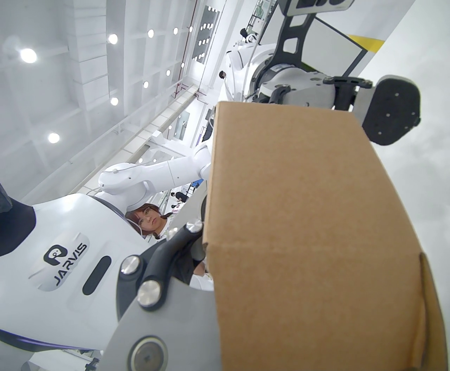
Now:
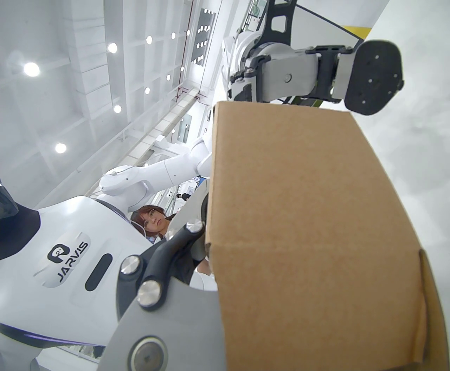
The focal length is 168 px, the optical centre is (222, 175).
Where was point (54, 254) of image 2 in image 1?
[50, 256]
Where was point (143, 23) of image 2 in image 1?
[146, 16]
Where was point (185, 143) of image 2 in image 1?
[181, 140]
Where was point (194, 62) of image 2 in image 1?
[195, 59]
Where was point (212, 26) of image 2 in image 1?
[215, 24]
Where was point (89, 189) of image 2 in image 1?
[81, 181]
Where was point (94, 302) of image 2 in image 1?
[91, 307]
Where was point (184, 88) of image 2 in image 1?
[183, 85]
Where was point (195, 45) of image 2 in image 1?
[197, 42]
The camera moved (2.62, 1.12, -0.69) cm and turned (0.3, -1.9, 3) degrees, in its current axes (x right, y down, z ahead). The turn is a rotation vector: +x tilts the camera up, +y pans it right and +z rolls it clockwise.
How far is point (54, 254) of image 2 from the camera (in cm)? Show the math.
Match in image 1: (50, 256)
Lens distortion: too large to triangulate
Estimated depth: about 26.8 cm
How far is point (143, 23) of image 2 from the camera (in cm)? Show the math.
Match in image 1: (146, 16)
Lens distortion: too large to triangulate
Estimated depth: about 389.9 cm
